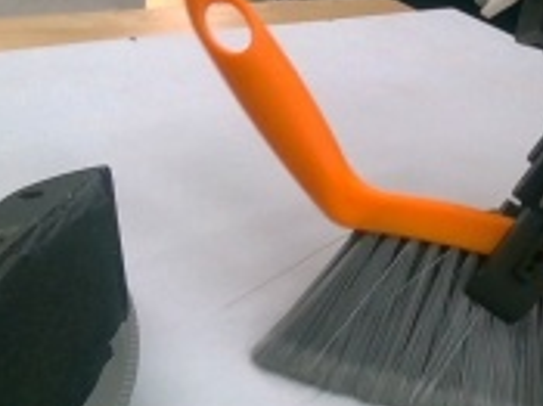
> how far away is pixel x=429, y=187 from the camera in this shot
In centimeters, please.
37.9
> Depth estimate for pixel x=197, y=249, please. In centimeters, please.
30.3
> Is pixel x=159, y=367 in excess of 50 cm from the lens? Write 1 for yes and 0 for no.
0
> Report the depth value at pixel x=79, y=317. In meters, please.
0.083
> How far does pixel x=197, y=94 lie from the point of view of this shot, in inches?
17.1
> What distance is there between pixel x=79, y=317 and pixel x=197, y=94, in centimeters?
36.0
